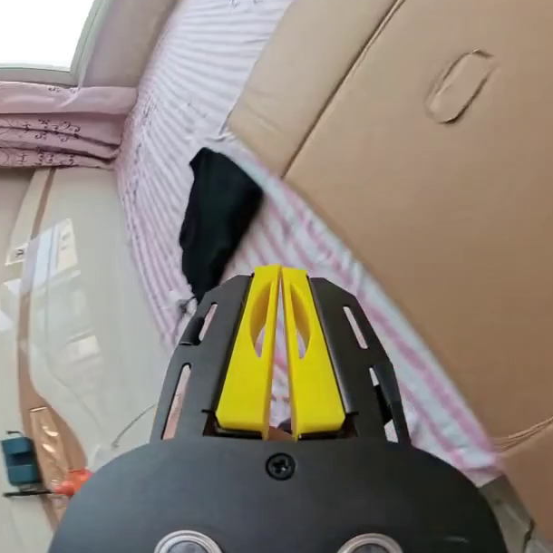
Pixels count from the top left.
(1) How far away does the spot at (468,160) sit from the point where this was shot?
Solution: 21.3 centimeters.
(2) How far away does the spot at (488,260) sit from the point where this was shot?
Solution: 21.2 centimeters.
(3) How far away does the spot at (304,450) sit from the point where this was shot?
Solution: 5.1 centimeters.
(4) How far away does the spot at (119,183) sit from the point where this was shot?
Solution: 123.6 centimeters.
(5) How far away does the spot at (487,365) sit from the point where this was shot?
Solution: 21.1 centimeters.
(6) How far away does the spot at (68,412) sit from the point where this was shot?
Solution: 44.9 centimeters.
